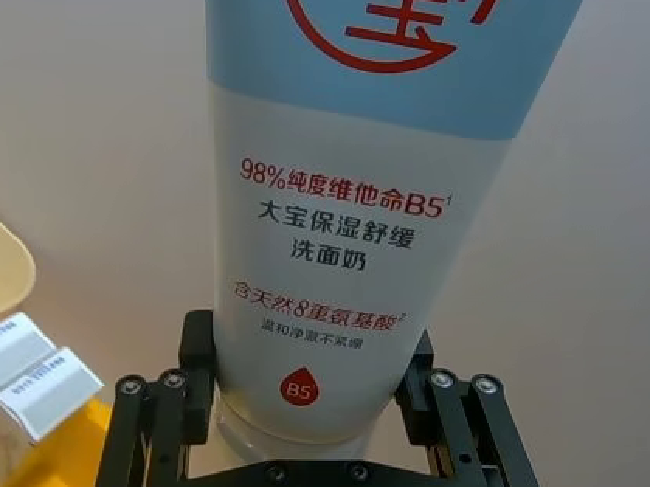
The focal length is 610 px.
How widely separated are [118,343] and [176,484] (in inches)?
14.02

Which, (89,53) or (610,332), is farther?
(89,53)

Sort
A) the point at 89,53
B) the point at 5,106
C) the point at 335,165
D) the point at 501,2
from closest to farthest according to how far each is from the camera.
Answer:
the point at 501,2 < the point at 335,165 < the point at 89,53 < the point at 5,106

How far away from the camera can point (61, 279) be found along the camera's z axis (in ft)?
1.482

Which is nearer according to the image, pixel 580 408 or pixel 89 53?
pixel 580 408

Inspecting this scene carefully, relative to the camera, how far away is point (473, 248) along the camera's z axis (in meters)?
0.343

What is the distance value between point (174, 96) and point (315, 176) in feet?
0.944

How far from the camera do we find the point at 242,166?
0.388ft

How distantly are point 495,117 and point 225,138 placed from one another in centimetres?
4.9

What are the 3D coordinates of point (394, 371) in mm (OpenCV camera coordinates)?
(16, 30, 150)

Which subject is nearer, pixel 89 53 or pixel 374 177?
pixel 374 177

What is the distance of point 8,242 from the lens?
1.478 ft

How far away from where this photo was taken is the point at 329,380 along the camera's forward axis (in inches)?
5.74

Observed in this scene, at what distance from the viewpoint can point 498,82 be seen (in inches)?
3.90

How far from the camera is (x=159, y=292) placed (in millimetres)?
424

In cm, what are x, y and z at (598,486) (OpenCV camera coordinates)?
(15.2, 13.5, 36.2)

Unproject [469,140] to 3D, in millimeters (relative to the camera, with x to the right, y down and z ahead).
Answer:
(25, -18, 108)

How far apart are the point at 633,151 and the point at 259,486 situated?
25.9cm

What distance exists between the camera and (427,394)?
0.501 feet

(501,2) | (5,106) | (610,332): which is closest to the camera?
(501,2)

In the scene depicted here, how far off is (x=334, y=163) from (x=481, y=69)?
0.030m

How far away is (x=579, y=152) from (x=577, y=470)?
0.597 feet

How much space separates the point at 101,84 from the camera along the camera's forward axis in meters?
0.390
